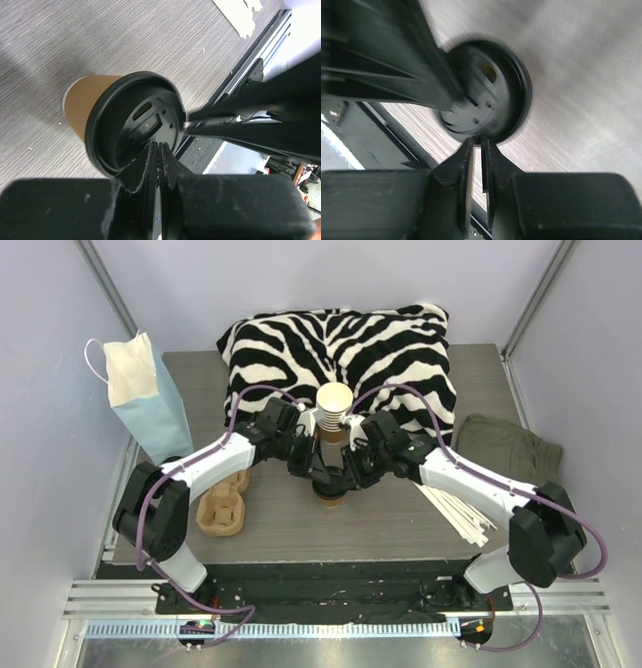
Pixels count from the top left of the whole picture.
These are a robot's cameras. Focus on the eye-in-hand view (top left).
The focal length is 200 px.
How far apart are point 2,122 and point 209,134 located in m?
0.17

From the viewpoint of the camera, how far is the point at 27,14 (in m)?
0.16

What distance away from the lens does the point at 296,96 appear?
0.11m

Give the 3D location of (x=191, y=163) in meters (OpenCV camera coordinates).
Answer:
(0.064, 0.089, 0.412)

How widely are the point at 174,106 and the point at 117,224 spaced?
0.12 metres

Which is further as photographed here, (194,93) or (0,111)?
(194,93)

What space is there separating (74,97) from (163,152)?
9.3 cm

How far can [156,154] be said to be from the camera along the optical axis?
11.8 centimetres

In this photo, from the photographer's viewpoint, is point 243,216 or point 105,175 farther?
point 105,175

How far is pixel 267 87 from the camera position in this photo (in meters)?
0.12

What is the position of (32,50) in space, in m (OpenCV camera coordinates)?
(-0.109, -0.060, 0.165)

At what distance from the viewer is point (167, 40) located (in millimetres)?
269

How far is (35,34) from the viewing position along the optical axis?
0.537 ft

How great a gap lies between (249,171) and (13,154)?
2.459 ft

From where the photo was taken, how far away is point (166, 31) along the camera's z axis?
26.3 centimetres

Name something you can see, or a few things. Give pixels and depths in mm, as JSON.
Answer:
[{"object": "takeout coffee", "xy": [132, 120], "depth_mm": 127}]

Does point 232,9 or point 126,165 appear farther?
point 232,9

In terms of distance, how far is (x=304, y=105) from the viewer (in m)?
0.12
